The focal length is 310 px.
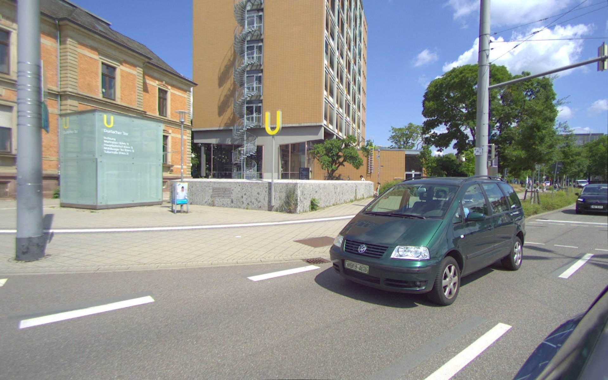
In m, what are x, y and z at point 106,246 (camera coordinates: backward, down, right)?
(-7.23, 1.33, -4.45)

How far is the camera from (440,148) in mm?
56849

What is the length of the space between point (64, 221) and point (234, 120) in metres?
31.0

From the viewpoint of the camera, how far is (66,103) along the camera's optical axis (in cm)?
2009

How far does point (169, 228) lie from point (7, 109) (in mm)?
16124

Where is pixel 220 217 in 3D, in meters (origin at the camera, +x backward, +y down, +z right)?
(-12.02, 1.13, -3.04)

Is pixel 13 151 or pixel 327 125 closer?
pixel 13 151

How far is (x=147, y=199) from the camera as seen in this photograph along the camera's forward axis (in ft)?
51.5

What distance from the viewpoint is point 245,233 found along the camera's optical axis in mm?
9088

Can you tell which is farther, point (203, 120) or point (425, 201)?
point (203, 120)

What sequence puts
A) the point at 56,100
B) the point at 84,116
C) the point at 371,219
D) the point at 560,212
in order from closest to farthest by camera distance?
the point at 371,219, the point at 84,116, the point at 560,212, the point at 56,100

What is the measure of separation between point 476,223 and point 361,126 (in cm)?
6659

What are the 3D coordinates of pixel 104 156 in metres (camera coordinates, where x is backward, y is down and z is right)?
(-13.80, -1.24, -8.58)

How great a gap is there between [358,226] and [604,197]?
736 inches

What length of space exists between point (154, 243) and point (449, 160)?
60777mm

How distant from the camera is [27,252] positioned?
6156mm

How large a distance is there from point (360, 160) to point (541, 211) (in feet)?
62.8

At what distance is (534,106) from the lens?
1877cm

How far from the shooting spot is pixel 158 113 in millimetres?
28779

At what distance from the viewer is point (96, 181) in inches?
530

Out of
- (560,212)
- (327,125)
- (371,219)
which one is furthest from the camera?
(327,125)

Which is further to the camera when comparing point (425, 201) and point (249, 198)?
point (249, 198)

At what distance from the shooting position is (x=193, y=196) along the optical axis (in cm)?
1662
